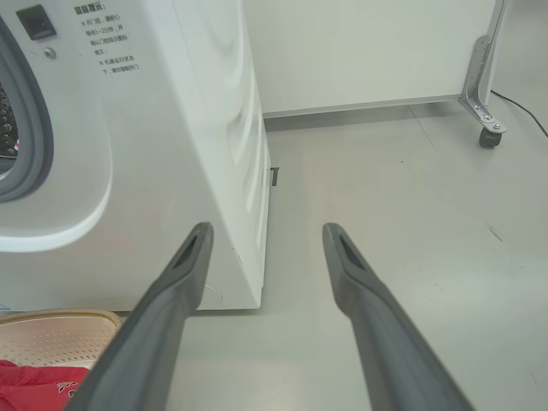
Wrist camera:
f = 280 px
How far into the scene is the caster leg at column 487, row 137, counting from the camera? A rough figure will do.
Around 0.71 metres
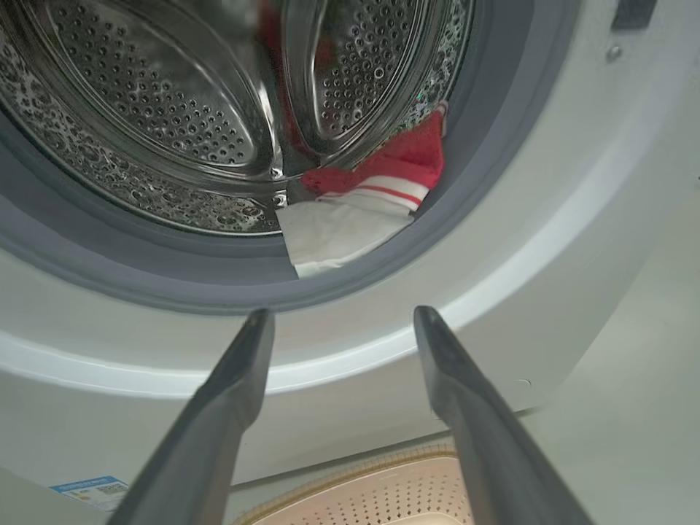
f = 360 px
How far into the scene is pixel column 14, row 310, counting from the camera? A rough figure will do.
Around 0.19 metres
